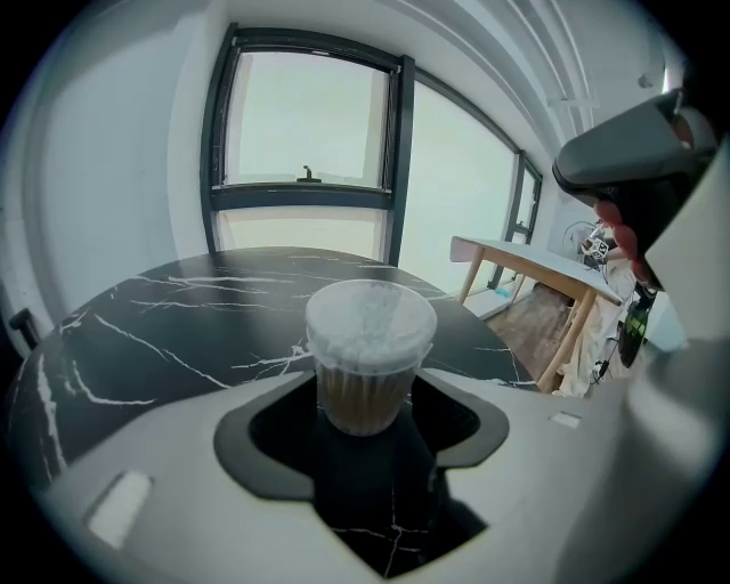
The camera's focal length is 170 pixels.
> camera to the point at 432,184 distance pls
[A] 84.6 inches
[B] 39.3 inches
B
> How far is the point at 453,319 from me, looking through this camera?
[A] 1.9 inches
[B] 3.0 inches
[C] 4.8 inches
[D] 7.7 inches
D
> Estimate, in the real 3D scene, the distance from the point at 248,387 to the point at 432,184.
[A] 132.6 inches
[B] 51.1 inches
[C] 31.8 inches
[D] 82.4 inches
B
